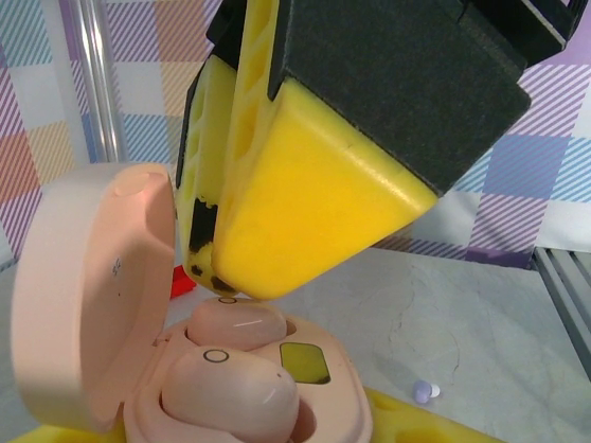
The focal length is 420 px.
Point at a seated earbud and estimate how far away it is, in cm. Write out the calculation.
Position in the image: (232, 391)
Edge pixels: (168, 371), (297, 414)
Apparent size = √((297 − 168)² + (414 − 371)²) = 136 px
Physical size ≈ 2.0 cm
Depth = focal length × physical size ÷ apparent size = 420 × 2.0 ÷ 136 = 6.2 cm
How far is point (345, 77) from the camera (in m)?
0.064
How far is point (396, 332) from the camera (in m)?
0.455
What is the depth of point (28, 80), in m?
0.619
